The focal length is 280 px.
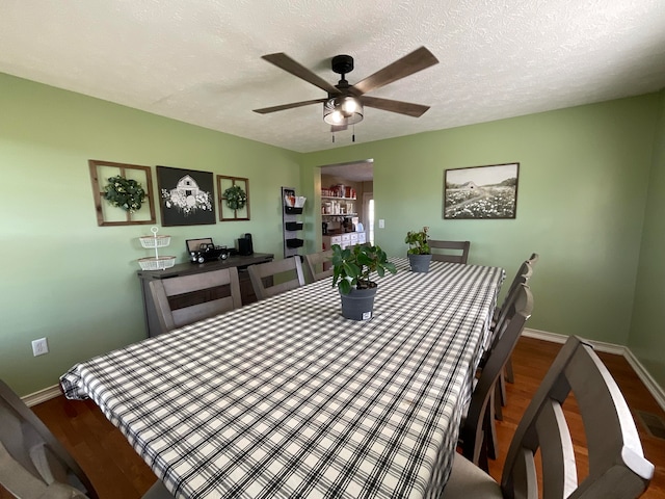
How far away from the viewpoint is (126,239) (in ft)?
7.70

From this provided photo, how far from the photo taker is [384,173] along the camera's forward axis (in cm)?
346

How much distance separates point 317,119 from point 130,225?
1.91m

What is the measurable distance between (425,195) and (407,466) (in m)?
3.04

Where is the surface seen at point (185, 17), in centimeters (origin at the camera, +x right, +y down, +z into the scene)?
(-69, -109, 130)

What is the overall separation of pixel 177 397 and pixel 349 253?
2.51 ft

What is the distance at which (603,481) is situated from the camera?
0.35 m

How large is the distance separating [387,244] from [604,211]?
2051mm

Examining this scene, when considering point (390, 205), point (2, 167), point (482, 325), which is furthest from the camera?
point (390, 205)

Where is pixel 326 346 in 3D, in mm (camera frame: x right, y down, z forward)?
(-20, 347, 986)

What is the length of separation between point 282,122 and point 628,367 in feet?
12.0

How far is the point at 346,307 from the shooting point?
47.9 inches

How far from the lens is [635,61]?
67.1 inches

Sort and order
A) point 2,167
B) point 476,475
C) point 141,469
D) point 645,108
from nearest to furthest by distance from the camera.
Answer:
point 476,475 < point 141,469 < point 2,167 < point 645,108

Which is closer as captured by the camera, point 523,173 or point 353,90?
point 353,90

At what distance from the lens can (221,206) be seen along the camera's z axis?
3.07 meters

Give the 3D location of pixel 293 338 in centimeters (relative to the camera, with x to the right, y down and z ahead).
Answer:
(-15, 34, 105)

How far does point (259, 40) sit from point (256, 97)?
2.33 feet

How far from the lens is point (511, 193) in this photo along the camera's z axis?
2732 mm

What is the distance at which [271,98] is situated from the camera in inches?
84.8

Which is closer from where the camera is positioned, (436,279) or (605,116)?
(436,279)

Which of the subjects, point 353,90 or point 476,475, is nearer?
point 476,475

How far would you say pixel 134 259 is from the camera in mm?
2406
